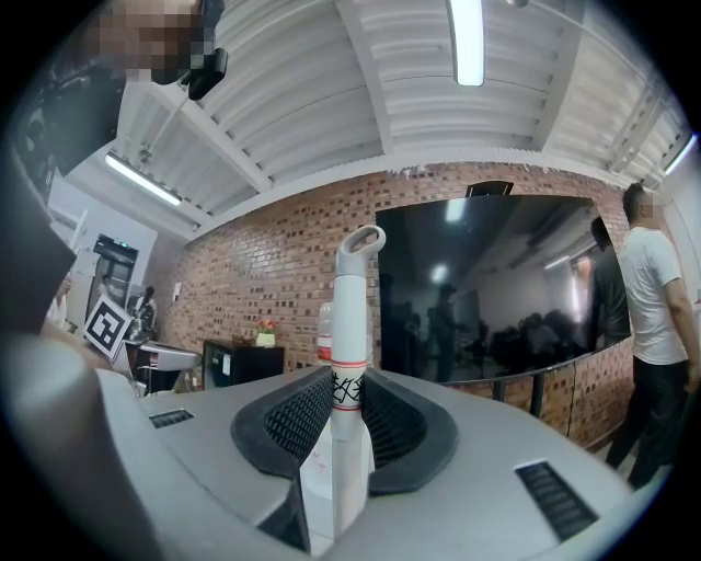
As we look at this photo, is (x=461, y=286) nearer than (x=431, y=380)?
No

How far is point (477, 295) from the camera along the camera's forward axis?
19.63 inches

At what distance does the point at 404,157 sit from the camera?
130.2 cm

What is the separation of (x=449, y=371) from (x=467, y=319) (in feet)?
0.626

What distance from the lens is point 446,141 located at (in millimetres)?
1310

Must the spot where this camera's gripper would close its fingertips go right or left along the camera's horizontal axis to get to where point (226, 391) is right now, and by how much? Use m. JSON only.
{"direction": "left", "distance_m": 0.048}

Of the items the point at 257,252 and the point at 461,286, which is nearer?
the point at 461,286

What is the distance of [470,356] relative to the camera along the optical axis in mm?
456

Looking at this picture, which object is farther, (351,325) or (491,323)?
(491,323)

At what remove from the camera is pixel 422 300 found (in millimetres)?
566

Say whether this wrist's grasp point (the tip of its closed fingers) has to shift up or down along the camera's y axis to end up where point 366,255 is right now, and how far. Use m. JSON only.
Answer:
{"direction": "up", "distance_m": 0.069}

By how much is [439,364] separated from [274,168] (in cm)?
240.4

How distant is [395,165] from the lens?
4.260 ft

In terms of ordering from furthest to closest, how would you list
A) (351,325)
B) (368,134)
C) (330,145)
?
(330,145), (368,134), (351,325)

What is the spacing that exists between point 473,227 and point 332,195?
47.92 inches

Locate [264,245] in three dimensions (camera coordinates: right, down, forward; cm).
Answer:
(-82.2, -33.8, 152.5)

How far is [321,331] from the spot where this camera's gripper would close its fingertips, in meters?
0.651

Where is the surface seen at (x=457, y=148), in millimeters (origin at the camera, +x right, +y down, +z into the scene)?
(1071, -1282, 1176)

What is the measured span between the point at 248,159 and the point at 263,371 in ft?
7.180

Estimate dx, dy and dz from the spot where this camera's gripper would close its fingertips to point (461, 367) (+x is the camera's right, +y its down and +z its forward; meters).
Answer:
(0.395, 0.245, 0.350)

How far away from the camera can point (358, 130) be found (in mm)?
1322

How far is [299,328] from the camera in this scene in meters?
1.147

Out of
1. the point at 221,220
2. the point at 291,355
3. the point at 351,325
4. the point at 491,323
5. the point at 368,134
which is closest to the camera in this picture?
the point at 351,325

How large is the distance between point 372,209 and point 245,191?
1.988 m

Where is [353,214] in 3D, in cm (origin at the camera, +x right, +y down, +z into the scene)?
(4.8, -53.2, 127.9)

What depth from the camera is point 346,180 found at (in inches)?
56.10

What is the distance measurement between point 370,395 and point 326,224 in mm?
1371
